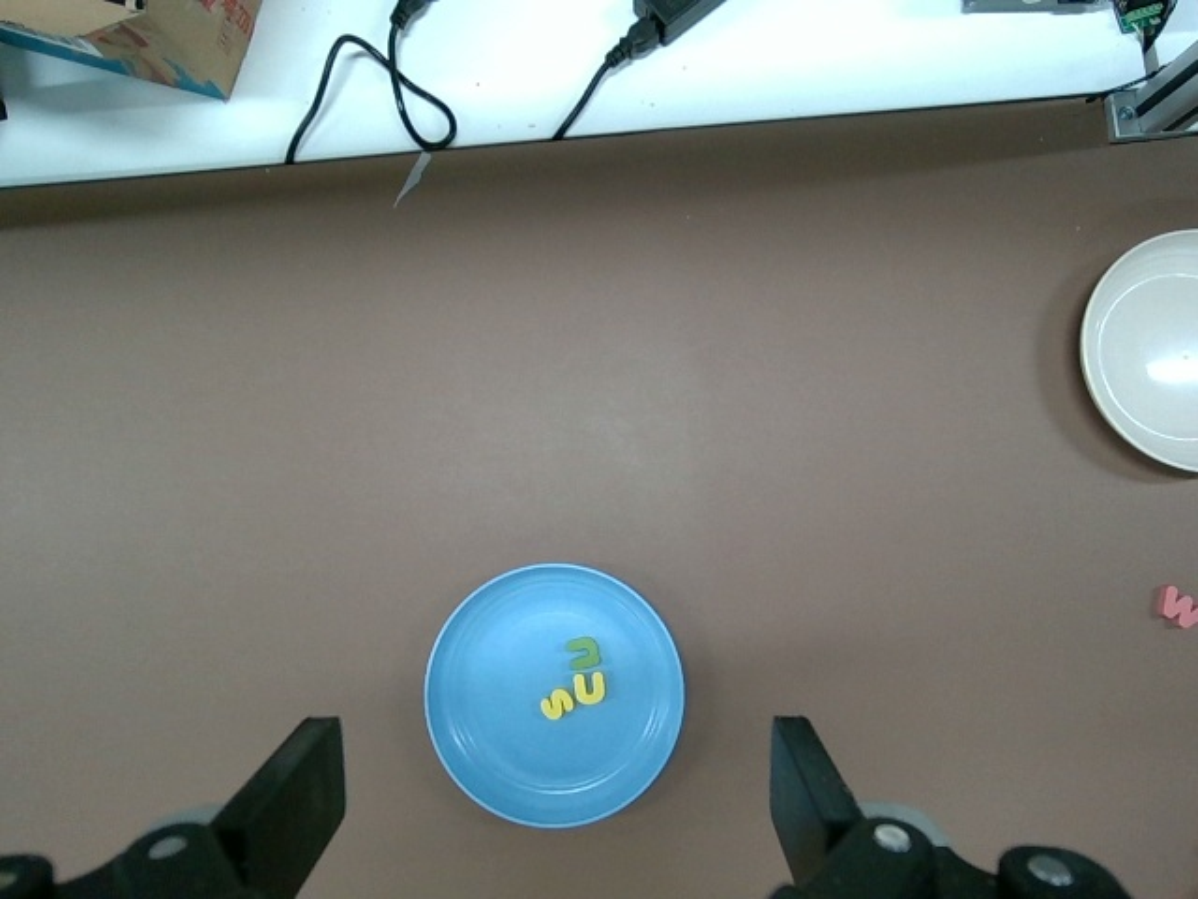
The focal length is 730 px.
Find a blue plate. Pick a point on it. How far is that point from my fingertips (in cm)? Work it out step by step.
Where the fingertips would meet: at (559, 731), depth ≈ 16.4 cm
Blue plate: at (555, 697), depth ≈ 56.7 cm
Forward = object depth − fingertip depth = 56.7 − 16.4 = 40.3 cm
Right of the fingertips ≈ -2.9 cm
Down from the fingertips ≈ 12.6 cm
Straight-line distance = √(forward² + right² + down²) = √(40.3² + (-2.9)² + 12.6²) = 42.3 cm
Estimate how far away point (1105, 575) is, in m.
0.583
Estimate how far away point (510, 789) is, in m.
0.558
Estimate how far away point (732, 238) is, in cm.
61.6
